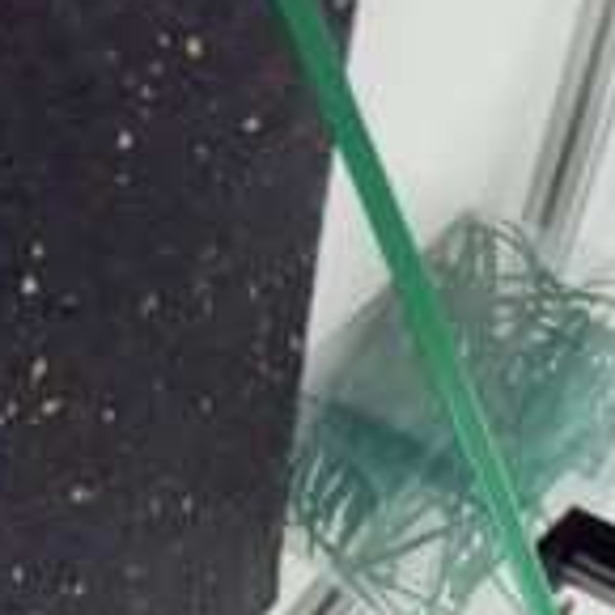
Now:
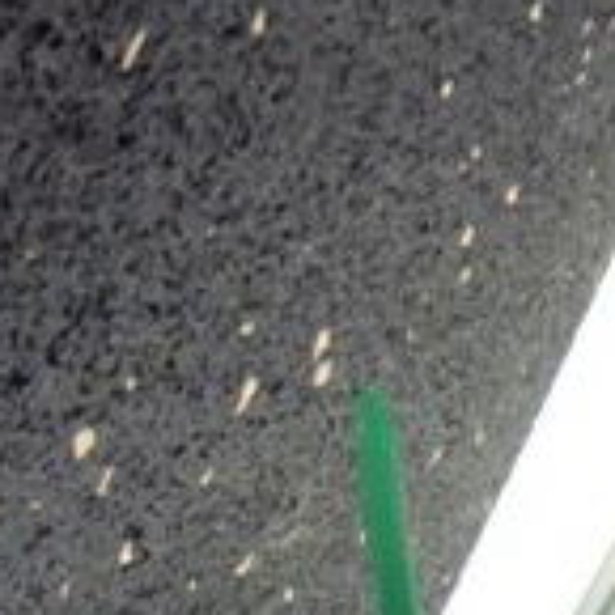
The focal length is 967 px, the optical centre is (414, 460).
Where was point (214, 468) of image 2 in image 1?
out of view
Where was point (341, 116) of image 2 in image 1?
out of view
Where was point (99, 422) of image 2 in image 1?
out of view
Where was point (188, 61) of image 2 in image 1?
out of view
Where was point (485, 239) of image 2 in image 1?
out of view
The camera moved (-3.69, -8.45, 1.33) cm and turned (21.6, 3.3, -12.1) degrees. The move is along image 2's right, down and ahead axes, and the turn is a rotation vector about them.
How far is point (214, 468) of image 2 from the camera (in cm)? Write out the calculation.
In image 1: out of view, so can't triangulate
Depth ≈ 18.2 cm
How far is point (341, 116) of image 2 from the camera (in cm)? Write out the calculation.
In image 1: out of view, so can't triangulate
Depth ≈ 15.4 cm
